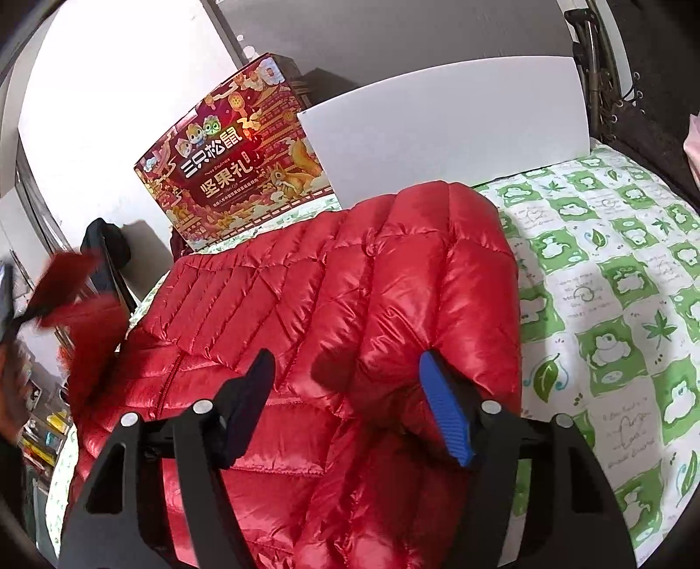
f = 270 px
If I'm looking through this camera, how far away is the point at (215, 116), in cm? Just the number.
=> 34.2
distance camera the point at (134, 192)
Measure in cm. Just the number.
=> 56.6
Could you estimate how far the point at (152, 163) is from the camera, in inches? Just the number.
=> 15.3
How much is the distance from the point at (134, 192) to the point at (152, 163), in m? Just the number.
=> 0.297
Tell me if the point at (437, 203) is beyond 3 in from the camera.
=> yes
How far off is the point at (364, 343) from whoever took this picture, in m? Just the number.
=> 0.125
